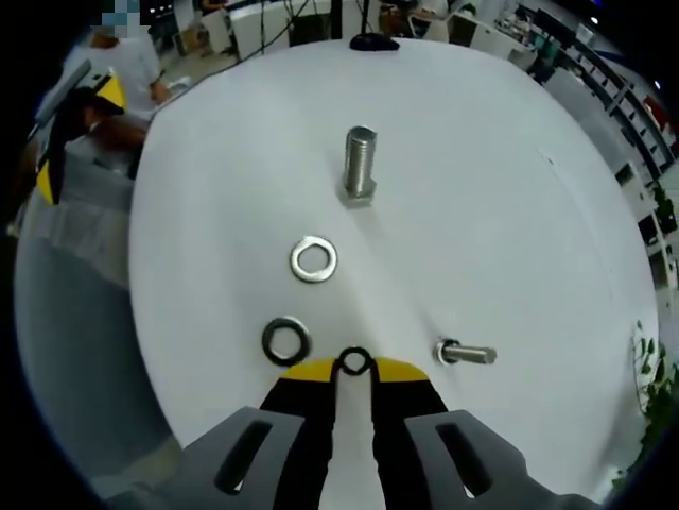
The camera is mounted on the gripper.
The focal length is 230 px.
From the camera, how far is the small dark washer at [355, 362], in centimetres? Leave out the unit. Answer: 14.0
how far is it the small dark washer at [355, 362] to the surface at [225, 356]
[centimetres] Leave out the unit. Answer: 9.6
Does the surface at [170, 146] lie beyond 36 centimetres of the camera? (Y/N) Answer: N.
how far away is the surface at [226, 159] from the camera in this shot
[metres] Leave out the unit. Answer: 0.193
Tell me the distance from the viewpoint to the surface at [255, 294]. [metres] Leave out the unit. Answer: 0.153
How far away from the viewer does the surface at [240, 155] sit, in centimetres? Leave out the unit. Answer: 19.5
